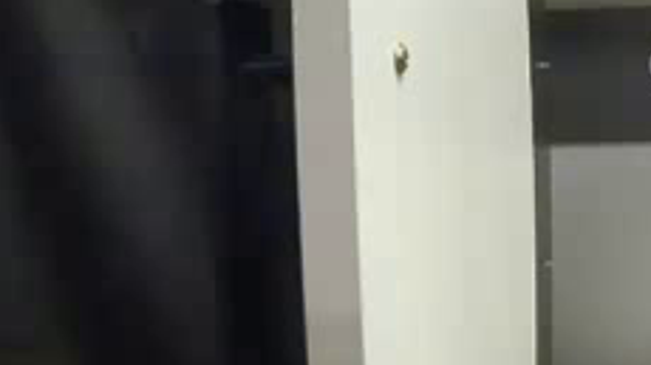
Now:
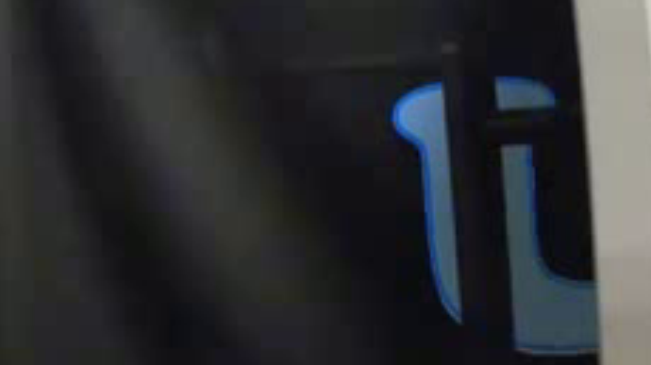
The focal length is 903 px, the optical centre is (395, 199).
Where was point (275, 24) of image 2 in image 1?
[206, 8]
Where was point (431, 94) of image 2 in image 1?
hidden
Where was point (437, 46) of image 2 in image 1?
hidden
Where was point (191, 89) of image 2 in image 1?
[122, 67]
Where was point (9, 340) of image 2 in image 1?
out of view
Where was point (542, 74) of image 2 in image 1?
hidden
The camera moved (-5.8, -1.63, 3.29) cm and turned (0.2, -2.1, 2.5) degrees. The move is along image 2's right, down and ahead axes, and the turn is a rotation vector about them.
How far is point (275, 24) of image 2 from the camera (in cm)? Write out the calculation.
Match in image 1: (206, 8)
Lens distortion: too large to triangulate
Depth ≈ 96.5 cm
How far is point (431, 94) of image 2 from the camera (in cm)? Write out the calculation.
Match in image 1: hidden, so can't triangulate
Depth ≈ 94.7 cm
